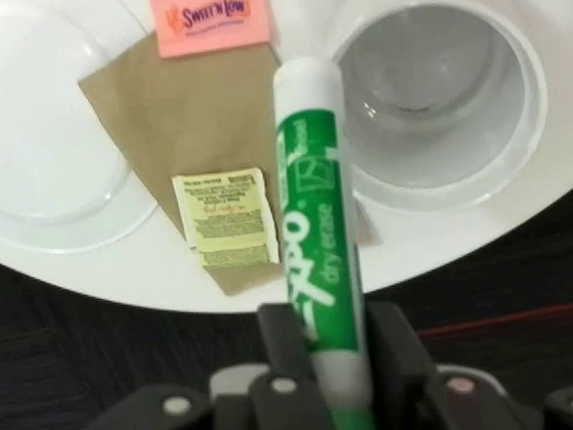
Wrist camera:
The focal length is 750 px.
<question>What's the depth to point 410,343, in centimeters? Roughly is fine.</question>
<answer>From where the picture was taken, point 410,343 is about 15 cm away.</answer>
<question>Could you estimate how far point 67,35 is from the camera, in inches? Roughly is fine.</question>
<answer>The z-distance from the camera to point 67,35 is 16 in.</answer>
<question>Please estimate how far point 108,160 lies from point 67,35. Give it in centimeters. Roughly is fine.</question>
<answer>The distance of point 108,160 from point 67,35 is about 8 cm.</answer>
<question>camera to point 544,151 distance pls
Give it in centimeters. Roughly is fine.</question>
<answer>Looking through the camera, point 544,151 is about 42 cm away.</answer>
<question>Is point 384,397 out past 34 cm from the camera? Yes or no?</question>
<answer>No</answer>
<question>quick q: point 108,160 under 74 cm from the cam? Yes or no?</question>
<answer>Yes</answer>
